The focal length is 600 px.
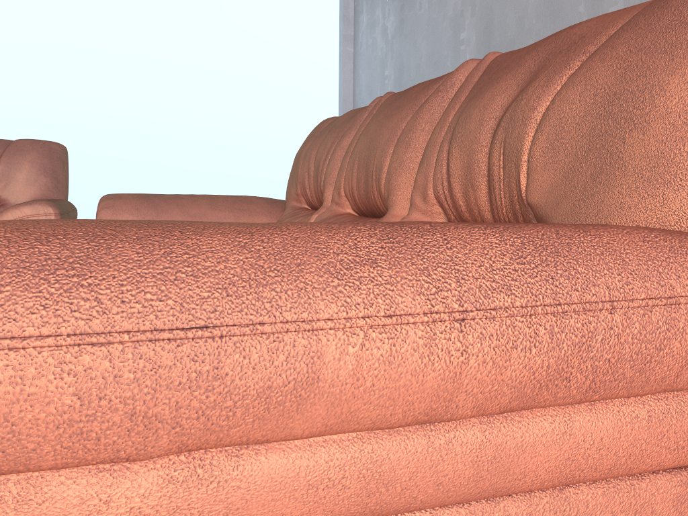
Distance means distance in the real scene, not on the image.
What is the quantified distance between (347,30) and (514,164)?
13.6 feet

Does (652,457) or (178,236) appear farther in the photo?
(652,457)

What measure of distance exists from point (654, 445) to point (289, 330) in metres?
0.34

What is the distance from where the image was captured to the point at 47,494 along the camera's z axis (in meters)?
0.35

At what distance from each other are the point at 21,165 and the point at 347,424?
3016mm

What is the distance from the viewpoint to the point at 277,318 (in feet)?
1.16

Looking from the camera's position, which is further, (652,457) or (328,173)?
(328,173)

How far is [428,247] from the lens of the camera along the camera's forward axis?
16.2 inches

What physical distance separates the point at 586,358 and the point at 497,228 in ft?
0.37

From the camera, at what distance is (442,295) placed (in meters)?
0.39

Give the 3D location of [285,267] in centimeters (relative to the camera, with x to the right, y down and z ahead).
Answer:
(-4, 1, 37)

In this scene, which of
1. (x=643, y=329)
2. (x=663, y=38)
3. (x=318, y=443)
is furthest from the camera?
(x=663, y=38)

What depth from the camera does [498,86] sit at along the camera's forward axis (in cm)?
102

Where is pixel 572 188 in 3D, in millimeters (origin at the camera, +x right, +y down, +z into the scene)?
(294, -89, 766)

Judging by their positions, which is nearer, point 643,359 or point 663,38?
point 643,359

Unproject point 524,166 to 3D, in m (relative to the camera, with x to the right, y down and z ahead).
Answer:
(0.26, -0.13, 0.87)

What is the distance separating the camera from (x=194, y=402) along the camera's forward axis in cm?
34

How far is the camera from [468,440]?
43 cm

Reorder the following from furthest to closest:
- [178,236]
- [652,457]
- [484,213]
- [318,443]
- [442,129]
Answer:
[442,129] → [484,213] → [652,457] → [318,443] → [178,236]

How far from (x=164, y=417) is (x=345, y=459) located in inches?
5.0

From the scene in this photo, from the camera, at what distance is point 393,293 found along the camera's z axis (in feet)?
1.25

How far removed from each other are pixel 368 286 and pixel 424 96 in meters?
1.08

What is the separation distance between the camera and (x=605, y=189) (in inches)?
27.9
